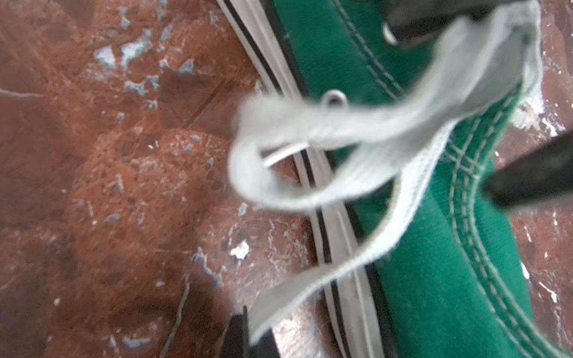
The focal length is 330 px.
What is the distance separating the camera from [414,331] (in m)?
0.09

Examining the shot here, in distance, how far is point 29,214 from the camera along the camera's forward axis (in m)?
0.09

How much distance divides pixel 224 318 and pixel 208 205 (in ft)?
0.11

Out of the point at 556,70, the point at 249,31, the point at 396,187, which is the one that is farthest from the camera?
the point at 556,70

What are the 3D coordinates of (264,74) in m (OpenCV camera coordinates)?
(-0.008, -0.035, 0.115)

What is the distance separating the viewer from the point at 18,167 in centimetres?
8.5

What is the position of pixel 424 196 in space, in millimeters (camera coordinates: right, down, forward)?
(32, 3, 84)

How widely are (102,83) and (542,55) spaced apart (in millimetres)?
226

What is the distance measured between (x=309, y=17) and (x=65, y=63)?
7.3cm

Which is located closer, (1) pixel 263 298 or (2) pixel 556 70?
(1) pixel 263 298

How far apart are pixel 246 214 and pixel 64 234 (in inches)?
2.18

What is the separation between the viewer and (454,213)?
0.09 m

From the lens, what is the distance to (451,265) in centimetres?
8.6

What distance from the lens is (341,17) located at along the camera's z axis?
0.09 meters

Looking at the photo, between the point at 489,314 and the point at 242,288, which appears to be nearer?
the point at 489,314

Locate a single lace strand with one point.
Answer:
[316,280]

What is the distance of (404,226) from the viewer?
83mm

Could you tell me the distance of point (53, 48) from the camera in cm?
8.9
